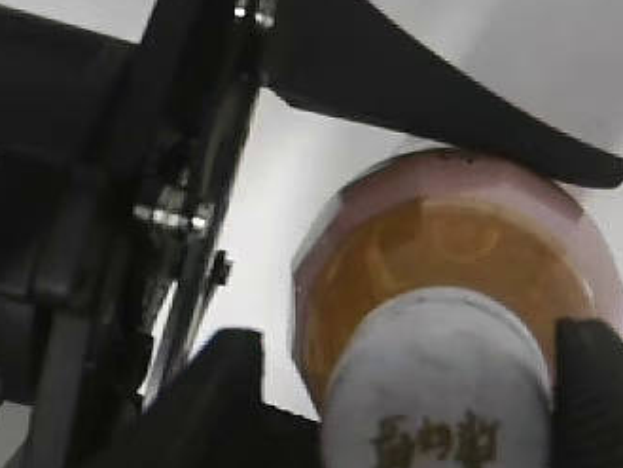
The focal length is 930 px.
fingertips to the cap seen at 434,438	0.3 in
